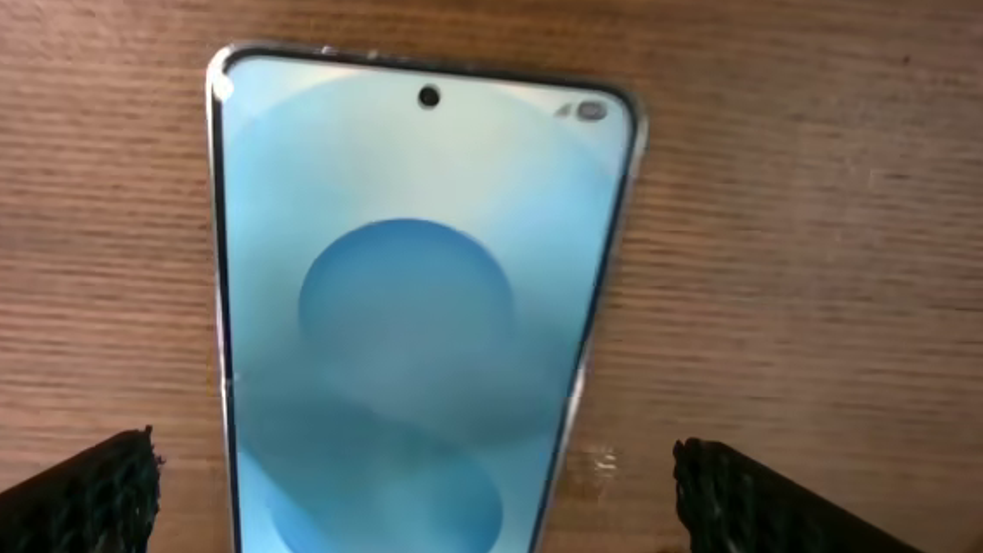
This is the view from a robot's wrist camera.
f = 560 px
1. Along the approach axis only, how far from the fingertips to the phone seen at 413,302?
roughly 23 mm
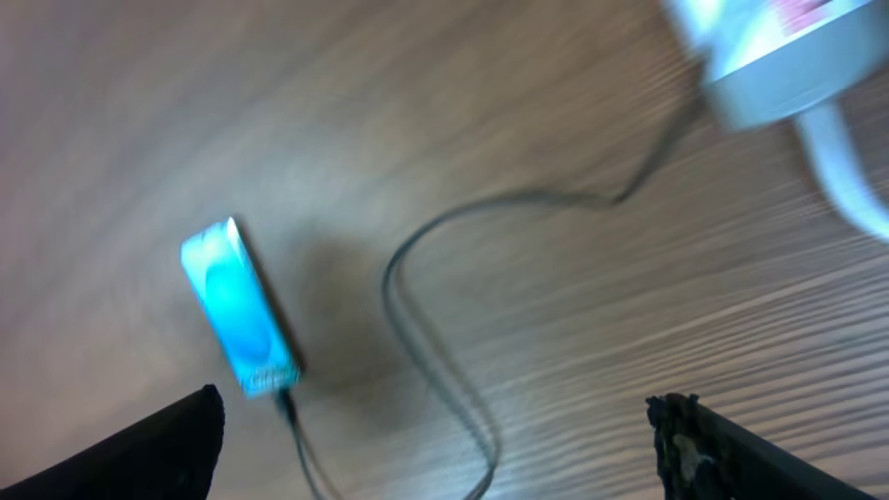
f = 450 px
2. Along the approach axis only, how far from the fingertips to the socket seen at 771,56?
roughly 165 mm
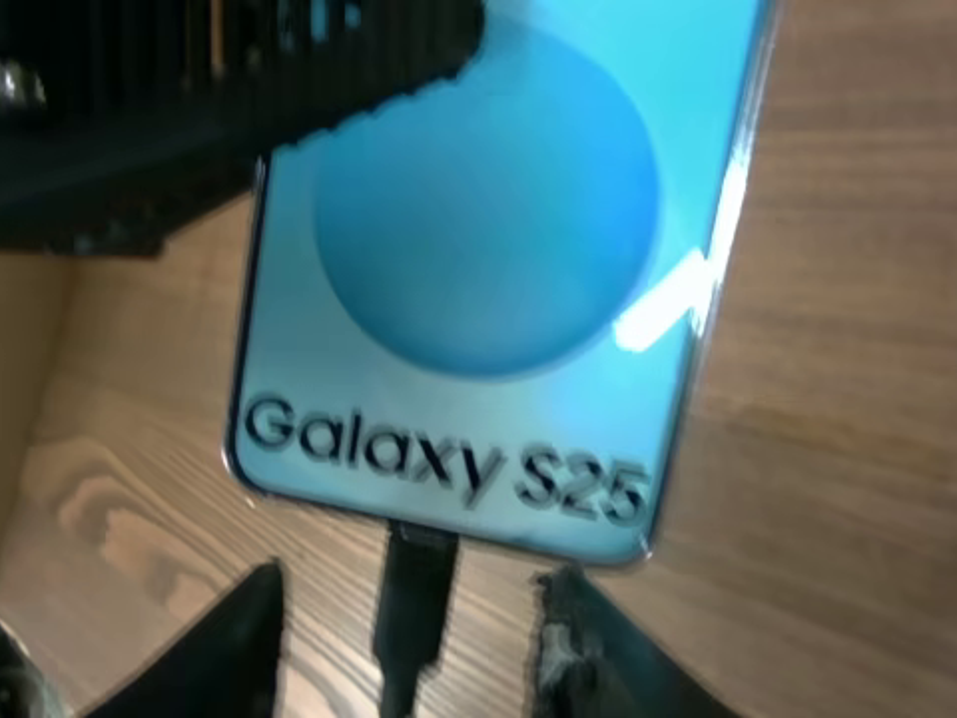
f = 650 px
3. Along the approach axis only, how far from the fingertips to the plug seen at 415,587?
roughly 11 mm
